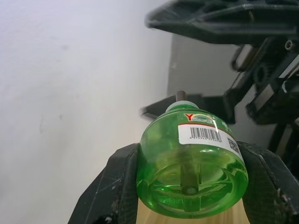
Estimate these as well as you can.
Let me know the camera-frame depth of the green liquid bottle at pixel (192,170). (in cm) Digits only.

8

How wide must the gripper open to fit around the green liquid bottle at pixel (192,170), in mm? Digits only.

40

